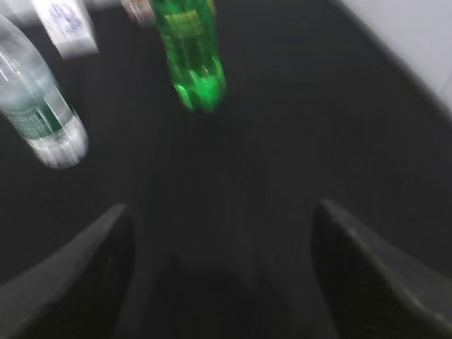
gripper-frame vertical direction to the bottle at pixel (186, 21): up
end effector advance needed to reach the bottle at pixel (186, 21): 9.3 inches
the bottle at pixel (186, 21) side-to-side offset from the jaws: 1.2 inches to the left
